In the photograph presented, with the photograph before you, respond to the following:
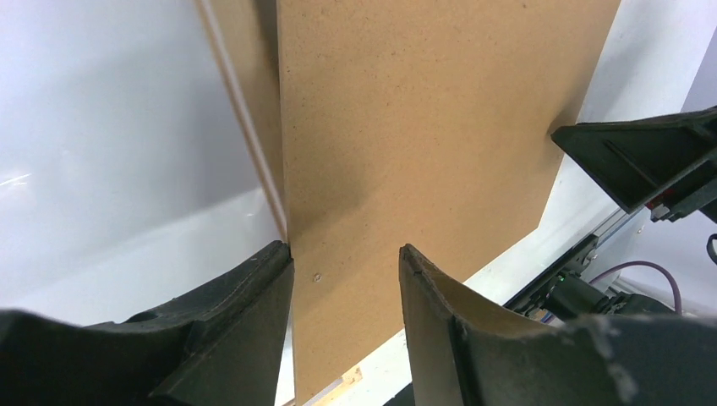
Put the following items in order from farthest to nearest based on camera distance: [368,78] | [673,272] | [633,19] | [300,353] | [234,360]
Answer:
[673,272], [633,19], [300,353], [368,78], [234,360]

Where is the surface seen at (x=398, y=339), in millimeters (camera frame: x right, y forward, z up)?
(39, 338, -122)

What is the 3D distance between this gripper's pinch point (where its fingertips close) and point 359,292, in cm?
5.4

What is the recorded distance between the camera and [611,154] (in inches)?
10.19

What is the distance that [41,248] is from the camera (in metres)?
0.138

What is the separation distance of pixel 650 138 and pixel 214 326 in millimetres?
290

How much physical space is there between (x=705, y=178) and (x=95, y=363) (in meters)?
0.316

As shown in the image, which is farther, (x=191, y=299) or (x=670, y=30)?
(x=670, y=30)

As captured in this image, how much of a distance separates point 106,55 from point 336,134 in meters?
0.082

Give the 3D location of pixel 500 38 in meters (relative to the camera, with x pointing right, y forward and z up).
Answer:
(0.071, 0.178, 0.083)

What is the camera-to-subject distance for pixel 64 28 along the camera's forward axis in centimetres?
11.3

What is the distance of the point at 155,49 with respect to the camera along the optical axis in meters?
0.129

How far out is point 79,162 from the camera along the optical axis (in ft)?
0.433

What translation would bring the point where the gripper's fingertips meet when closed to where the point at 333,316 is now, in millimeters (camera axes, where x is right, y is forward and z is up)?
(-7, 42, -40)

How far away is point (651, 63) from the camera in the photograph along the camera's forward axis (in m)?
0.366

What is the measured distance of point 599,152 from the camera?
26.4 cm

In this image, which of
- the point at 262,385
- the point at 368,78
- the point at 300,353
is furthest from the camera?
the point at 300,353

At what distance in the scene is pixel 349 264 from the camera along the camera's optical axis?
0.176 m

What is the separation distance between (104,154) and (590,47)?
0.315 metres

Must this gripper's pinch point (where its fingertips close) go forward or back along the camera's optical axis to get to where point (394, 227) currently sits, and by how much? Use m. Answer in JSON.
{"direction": "forward", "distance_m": 0.034}

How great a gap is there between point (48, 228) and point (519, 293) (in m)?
0.475

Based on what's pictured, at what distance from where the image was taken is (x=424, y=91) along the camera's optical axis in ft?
0.490

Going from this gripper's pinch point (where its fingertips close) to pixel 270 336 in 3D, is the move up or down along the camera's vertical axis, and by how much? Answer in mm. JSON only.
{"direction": "down", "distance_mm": 23}

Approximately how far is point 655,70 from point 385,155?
397 millimetres

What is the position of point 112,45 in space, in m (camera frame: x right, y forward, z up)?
(-0.082, 0.121, 0.055)

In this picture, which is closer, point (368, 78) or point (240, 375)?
point (240, 375)

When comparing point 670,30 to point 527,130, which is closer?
point 527,130
